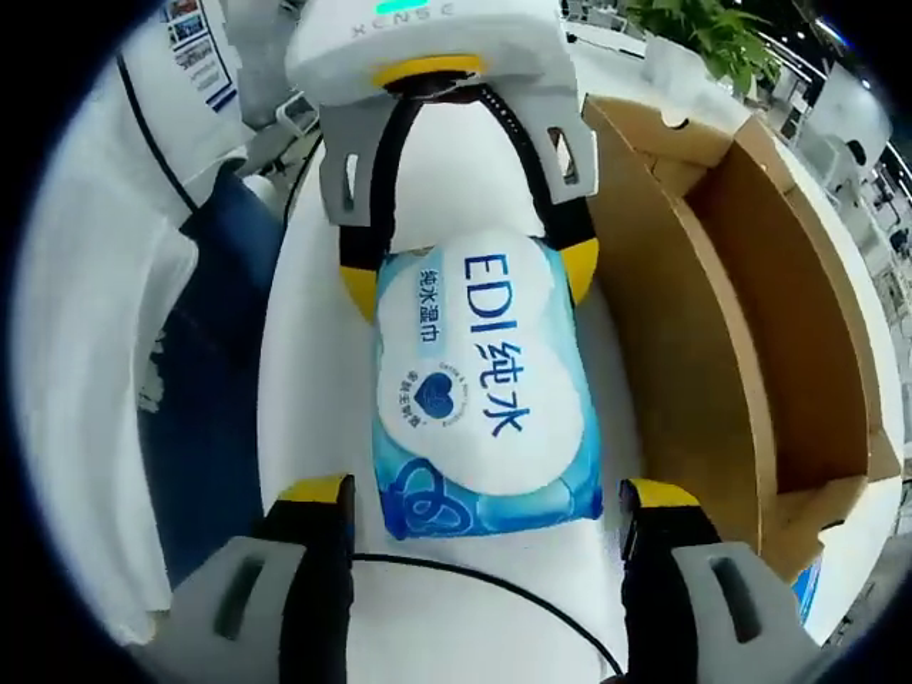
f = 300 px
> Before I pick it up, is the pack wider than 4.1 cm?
Yes
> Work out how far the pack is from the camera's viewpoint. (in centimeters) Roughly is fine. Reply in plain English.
Somewhere near 10 cm.
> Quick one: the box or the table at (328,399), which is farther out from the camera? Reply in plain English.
The table is further away.
